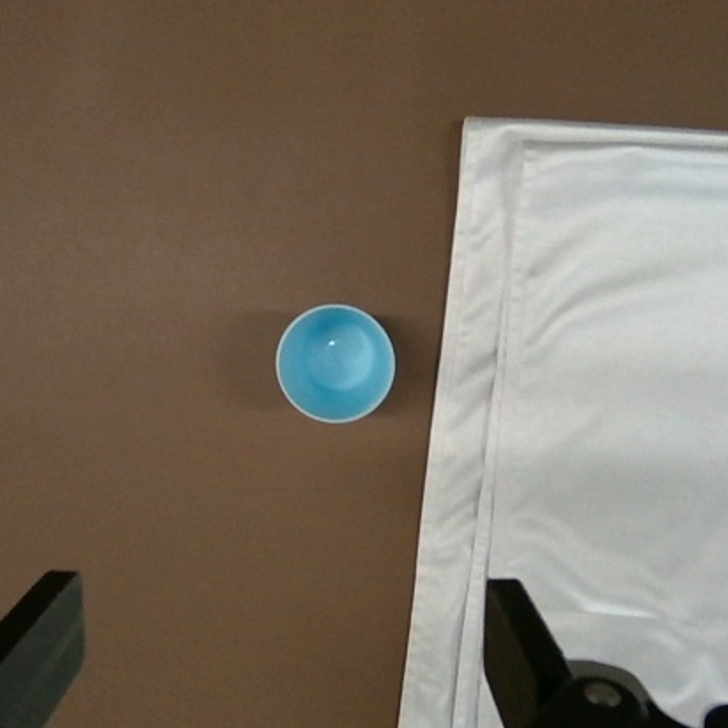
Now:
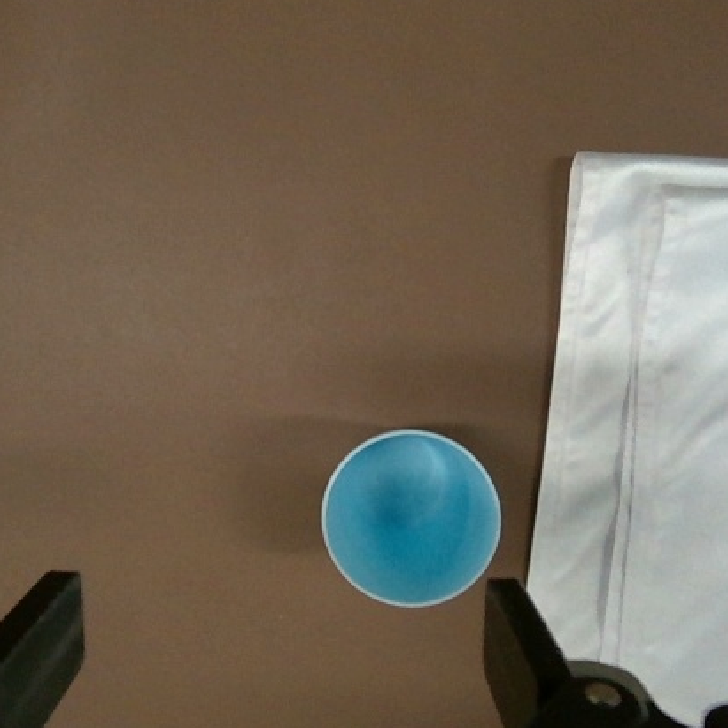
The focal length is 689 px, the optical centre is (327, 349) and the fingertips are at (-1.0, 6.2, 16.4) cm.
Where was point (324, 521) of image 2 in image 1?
[278, 368]
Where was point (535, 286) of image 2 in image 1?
[438, 214]
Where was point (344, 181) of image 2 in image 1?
[299, 139]
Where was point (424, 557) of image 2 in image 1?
[346, 389]
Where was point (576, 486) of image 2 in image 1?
[465, 358]
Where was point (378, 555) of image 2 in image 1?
[316, 390]
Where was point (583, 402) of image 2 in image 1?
[471, 298]
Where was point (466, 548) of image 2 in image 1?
[374, 381]
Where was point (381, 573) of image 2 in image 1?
[319, 401]
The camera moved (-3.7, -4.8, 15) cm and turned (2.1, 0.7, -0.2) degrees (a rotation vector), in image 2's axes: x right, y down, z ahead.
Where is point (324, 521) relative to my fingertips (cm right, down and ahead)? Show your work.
Same point in image 1: (278, 368)
Lens distortion: small
Without the rotation = (278, 368) rotated by (-2.1, -0.7, 0.2) degrees = (269, 393)
Shift in y = 393 - 521 = -128 px
Pixels from centre = 393 - 349 = 44 px
Depth = (focal length * move down - pixels from centre * move ahead) / shift = (689 * (-4.8) - 44 * 15) / (-128) = (-3307.2 - 660) / (-128) = -3967.2 / (-128) = 31.0 cm
Right of the camera = (x - centre x) * depth / focal length = (324 - 327) * 31.0 / 689 = -0.1 cm
Down from the camera = (y - centre y) * depth / focal length = (521 - 349) * 31.0 / 689 = 7.7 cm
Offset = (right, down, depth) - fingertips = (-0.1, 7.7, 31.0) - (-1.0, 6.2, 16.4) = (0.9, 1.5, 14.6) cm
Between the fingers? no
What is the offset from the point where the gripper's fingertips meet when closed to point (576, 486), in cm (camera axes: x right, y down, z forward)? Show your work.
Same point in image 1: (465, 358)
Lens distortion: small
Without the rotation = (465, 358) rotated by (-2.1, -0.7, 0.2) degrees = (456, 384)
Shift in x = 456 - 576 = -120 px
Pixels from centre = 456 - 327 = 129 px
Depth = (focal length * move right - pixels from centre * move ahead) / shift = (689 * (-3.7) - 129 * 15) / (-120) = (-2549.3 - 1935) / (-120) = -4484.3 / (-120) = 37.4 cm
Right of the camera = (x - centre x) * depth / focal length = (576 - 327) * 37.4 / 689 = 13.5 cm
Down from the camera = (y - centre y) * depth / focal length = (486 - 349) * 37.4 / 689 = 7.4 cm
Offset = (right, down, depth) - fingertips = (13.5, 7.4, 37.4) - (-1.0, 6.2, 16.4) = (14.5, 1.2, 21.0) cm
Between the fingers? no
